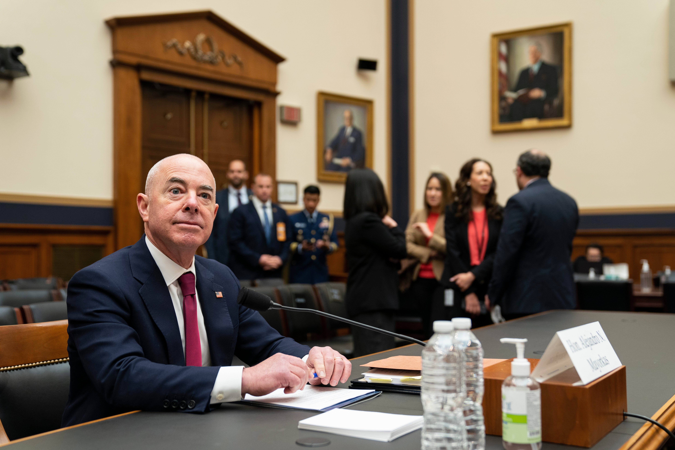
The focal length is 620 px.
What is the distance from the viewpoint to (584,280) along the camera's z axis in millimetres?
5289

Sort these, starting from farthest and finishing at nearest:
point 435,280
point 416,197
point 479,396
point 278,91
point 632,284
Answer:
point 416,197, point 278,91, point 632,284, point 435,280, point 479,396

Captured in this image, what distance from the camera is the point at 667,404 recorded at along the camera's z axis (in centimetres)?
138

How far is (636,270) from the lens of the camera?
7945 millimetres

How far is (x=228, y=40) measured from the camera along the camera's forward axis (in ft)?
24.3

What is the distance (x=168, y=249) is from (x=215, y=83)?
19.6 ft

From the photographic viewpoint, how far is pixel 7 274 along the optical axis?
5754 mm

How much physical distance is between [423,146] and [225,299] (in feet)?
25.9

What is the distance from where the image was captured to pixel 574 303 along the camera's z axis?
11.8ft

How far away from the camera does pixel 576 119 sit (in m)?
8.39

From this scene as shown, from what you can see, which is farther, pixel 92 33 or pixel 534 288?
pixel 92 33

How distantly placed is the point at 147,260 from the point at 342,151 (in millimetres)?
7114

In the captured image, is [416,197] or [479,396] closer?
[479,396]

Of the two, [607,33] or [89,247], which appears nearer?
[89,247]

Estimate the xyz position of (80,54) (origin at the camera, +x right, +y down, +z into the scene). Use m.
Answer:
(-2.57, -1.70, 6.23)

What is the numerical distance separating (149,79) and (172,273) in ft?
17.9

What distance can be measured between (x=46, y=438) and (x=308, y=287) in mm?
3134

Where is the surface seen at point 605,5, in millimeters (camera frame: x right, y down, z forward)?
(3544, -2909, 8242)

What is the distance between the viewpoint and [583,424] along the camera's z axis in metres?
1.10

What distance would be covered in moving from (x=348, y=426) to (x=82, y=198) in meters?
5.73

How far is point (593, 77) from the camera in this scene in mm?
8297

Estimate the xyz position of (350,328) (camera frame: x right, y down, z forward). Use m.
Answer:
(0.10, 0.83, 5.00)

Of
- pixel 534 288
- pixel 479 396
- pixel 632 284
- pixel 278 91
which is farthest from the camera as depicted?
pixel 278 91
